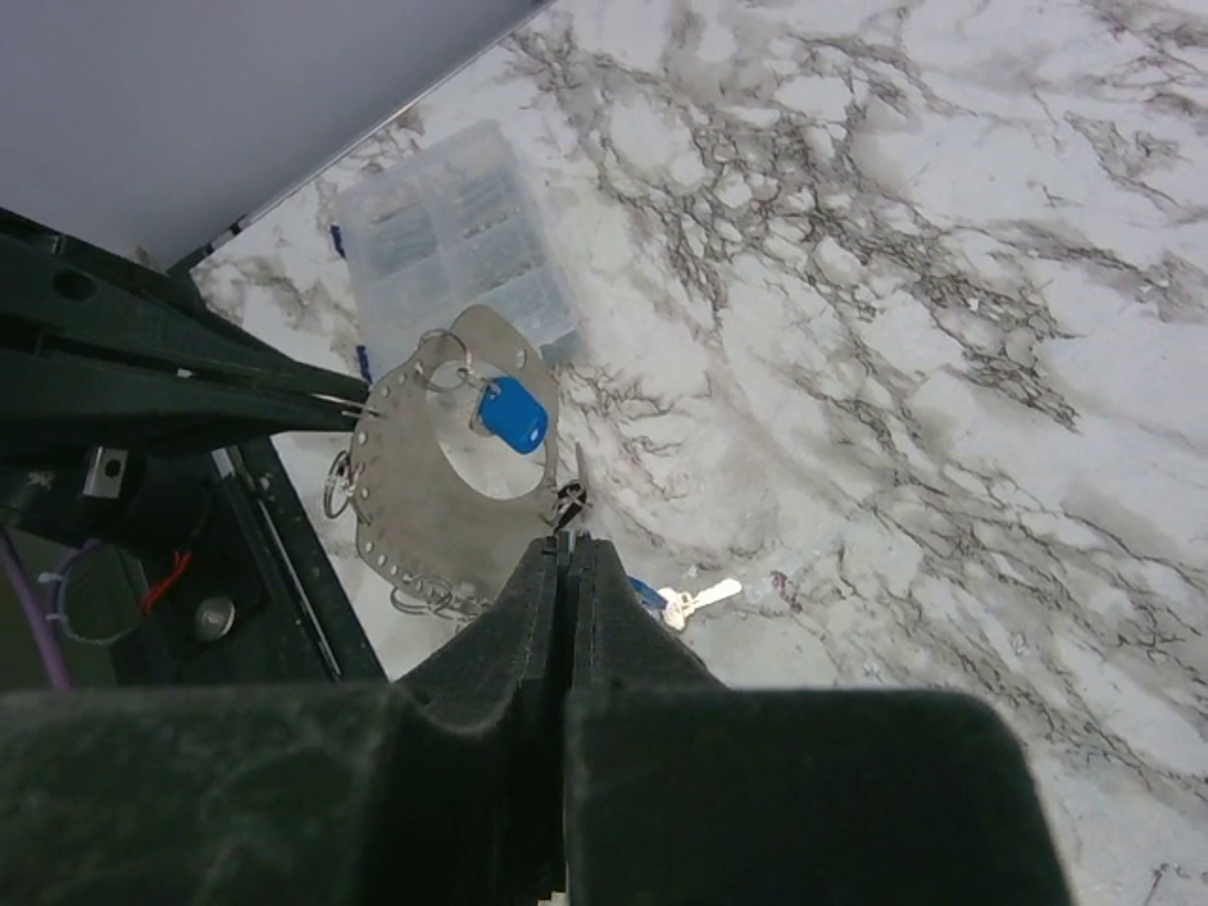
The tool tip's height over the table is 253 mm.
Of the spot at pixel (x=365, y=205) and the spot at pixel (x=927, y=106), the spot at pixel (x=927, y=106) is lower.
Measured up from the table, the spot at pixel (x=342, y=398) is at 217 mm.
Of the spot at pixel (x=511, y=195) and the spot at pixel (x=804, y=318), the spot at pixel (x=511, y=195) is higher.
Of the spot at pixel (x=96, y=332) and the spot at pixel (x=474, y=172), the spot at pixel (x=474, y=172) is lower.
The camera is 390 mm above the table.
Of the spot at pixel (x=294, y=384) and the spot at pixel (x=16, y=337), the spot at pixel (x=16, y=337) is higher.
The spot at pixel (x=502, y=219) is 37 mm above the table.
